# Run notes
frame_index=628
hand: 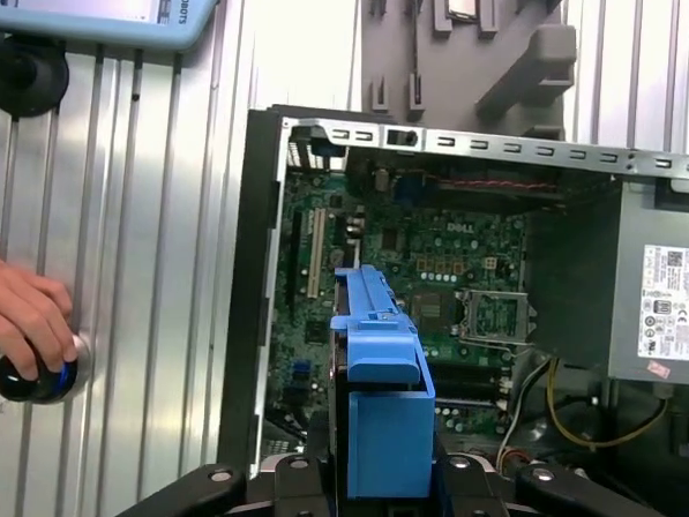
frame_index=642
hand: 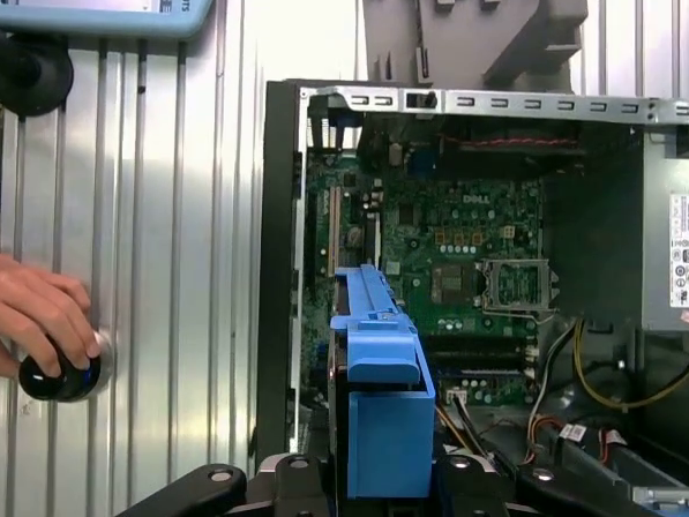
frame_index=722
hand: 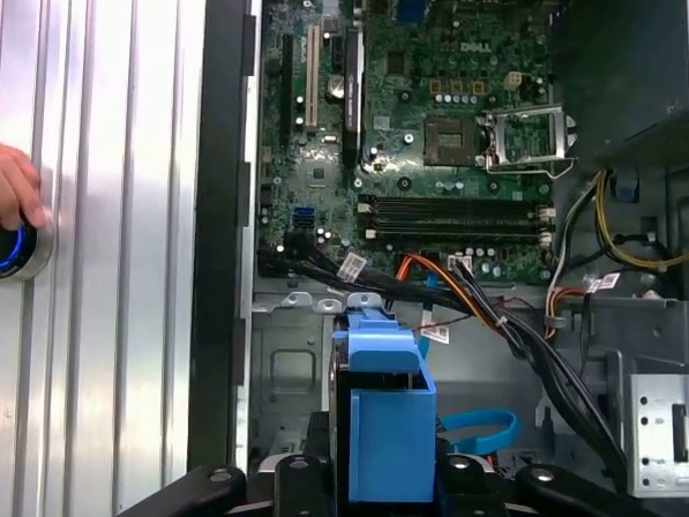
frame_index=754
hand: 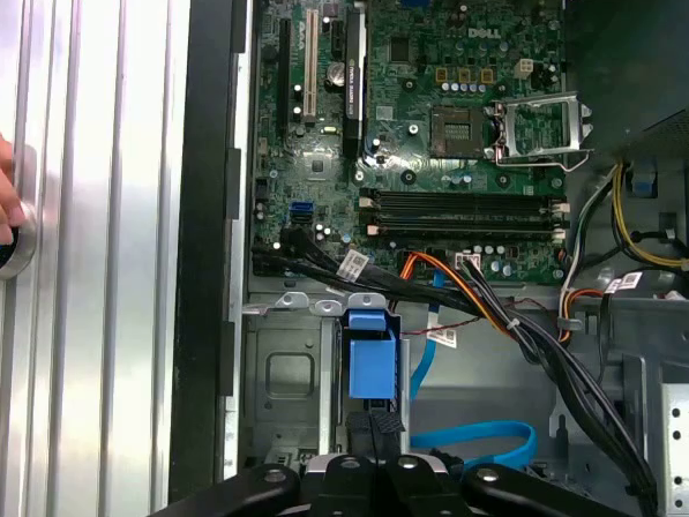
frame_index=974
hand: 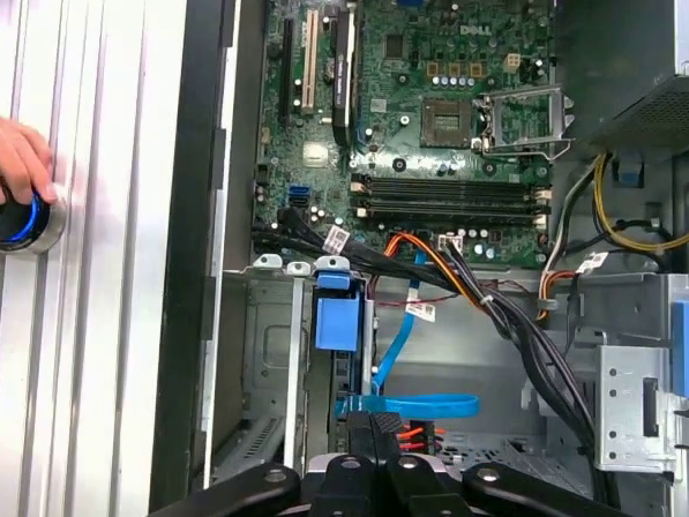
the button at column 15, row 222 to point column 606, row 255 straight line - 0.45 m.
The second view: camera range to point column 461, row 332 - 0.45 m.
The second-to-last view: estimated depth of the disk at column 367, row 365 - 0.21 m.
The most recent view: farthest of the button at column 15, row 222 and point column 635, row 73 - The button at column 15, row 222.
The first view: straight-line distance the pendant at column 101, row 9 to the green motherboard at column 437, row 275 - 0.41 m.
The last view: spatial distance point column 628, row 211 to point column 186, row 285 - 0.36 m.
